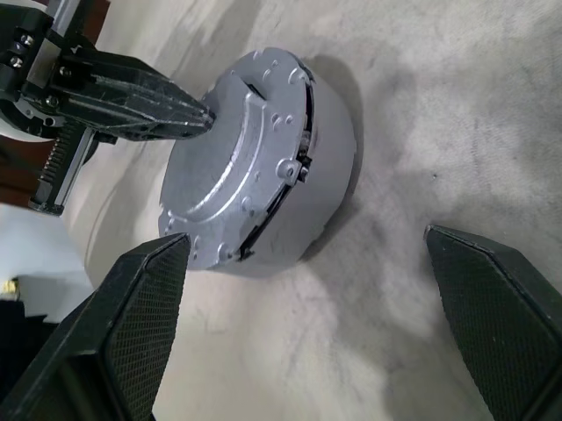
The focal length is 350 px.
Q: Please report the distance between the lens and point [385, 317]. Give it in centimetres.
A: 10.6
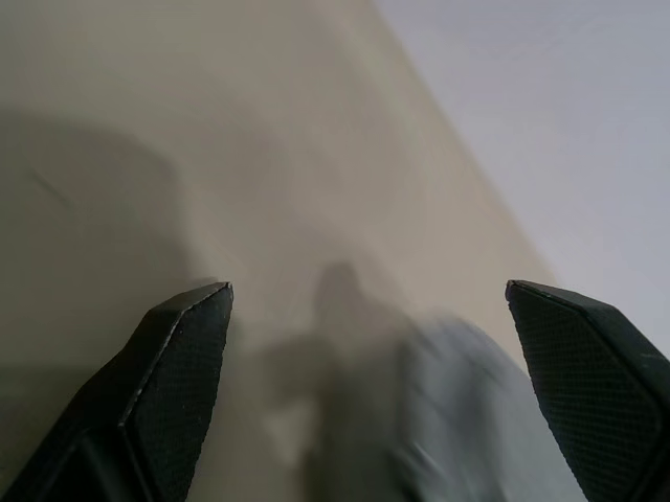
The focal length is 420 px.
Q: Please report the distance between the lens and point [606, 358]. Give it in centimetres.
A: 6.5
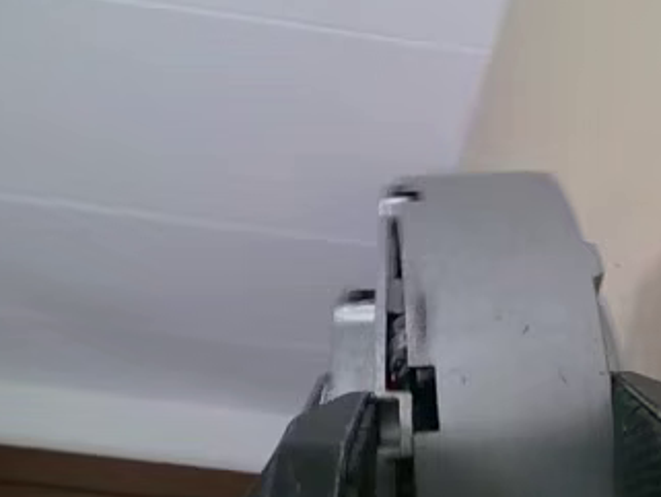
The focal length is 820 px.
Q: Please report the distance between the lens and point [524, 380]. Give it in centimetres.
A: 9.4
